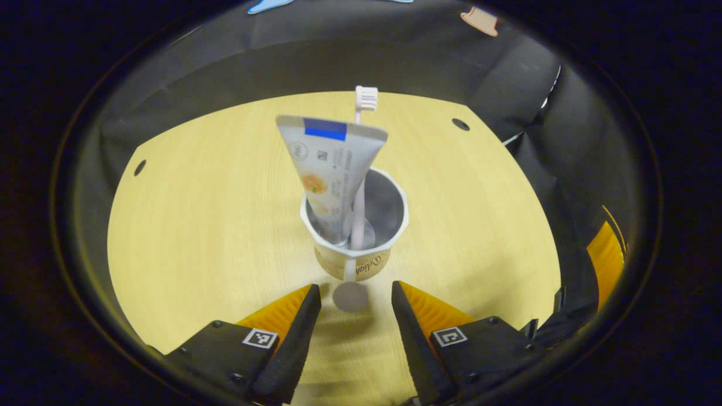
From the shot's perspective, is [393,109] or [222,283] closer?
[222,283]

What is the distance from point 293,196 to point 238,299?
0.194 meters

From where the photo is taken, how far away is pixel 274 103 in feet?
1.259

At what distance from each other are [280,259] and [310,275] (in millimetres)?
46

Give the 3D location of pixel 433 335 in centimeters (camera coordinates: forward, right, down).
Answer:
(6.4, 3.6, 7.2)

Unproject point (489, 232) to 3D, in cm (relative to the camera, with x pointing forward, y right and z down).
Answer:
(29.0, 24.3, 5.9)

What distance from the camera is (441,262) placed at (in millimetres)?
252

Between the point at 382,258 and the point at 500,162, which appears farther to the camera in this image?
the point at 500,162

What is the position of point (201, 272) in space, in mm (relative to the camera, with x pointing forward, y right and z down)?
(185, -239, 115)

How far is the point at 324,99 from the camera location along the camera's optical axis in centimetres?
40.9

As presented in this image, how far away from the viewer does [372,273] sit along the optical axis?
9.12 inches

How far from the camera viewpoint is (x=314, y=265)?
0.746ft

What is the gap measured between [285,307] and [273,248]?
5.77 inches

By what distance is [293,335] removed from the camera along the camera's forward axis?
70 mm

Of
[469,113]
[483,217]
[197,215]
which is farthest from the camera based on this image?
[469,113]

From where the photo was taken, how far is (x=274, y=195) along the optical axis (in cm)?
26.7

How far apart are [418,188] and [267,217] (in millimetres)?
248

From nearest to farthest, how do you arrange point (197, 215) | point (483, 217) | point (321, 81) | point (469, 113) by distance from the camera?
point (197, 215) < point (483, 217) < point (321, 81) < point (469, 113)

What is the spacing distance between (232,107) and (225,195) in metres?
0.347

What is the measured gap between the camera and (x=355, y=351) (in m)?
0.171

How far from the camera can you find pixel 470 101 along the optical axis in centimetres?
47.3

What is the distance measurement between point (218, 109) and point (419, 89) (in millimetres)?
620

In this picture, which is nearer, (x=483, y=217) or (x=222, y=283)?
(x=222, y=283)
